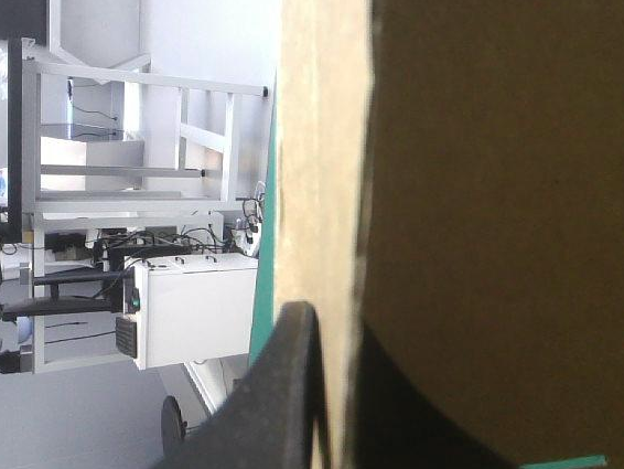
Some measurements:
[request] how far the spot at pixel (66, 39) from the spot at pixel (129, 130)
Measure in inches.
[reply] about 28.7 in
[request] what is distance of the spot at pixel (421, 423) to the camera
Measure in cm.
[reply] about 7.4 cm
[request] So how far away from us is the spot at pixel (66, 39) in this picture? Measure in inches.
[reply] about 144.5 in
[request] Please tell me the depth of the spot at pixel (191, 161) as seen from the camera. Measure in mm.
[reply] about 3079 mm
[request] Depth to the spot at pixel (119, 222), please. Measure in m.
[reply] about 2.458 m
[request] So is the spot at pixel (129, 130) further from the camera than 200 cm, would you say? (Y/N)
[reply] Y
